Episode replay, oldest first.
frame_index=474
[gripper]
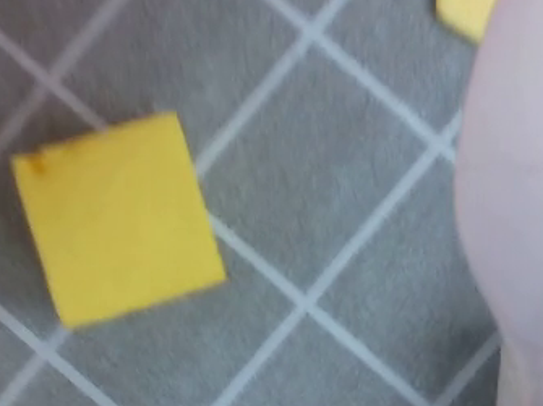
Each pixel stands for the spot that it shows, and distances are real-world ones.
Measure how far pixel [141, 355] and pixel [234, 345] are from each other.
2.4 cm.
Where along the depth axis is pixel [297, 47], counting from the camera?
25.7 cm.
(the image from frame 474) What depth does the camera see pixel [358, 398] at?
25.1 cm.
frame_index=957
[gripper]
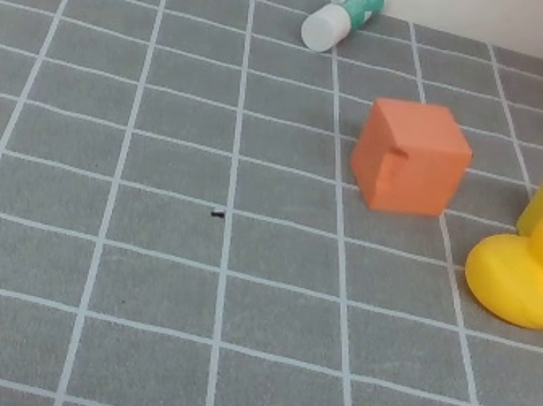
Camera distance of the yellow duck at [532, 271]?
41.1 cm.
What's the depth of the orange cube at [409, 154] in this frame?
43.8 cm.
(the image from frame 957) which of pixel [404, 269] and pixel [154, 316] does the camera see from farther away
Pixel [404, 269].
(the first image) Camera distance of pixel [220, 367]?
24.9 cm.
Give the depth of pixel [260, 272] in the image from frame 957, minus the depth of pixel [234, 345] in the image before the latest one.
14.9 cm.
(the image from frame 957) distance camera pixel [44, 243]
37.4 cm.
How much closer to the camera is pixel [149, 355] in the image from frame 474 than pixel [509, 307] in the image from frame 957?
16.0 cm.
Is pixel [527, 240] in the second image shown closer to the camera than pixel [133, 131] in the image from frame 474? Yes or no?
No.
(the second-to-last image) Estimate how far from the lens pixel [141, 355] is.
24.9 cm.
